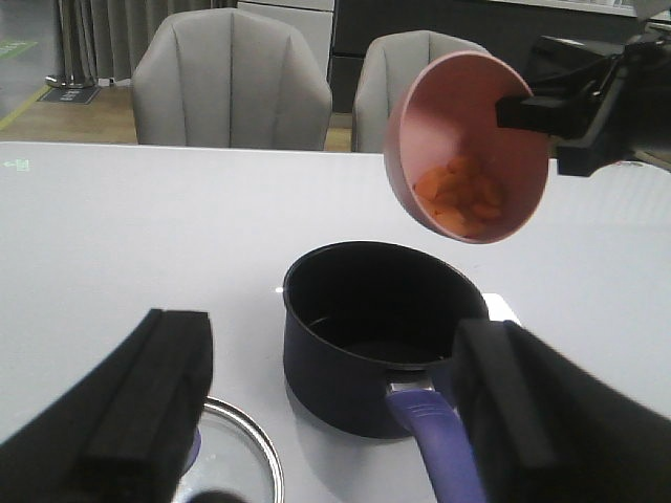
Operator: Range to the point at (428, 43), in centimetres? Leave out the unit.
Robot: 133.7
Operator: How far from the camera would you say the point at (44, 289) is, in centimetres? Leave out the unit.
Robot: 51.6
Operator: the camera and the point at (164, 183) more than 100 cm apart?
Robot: No
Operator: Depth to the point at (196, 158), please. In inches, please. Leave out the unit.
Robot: 33.2
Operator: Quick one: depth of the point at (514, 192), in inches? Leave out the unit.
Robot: 14.5
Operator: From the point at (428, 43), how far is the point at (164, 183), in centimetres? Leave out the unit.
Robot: 86.7
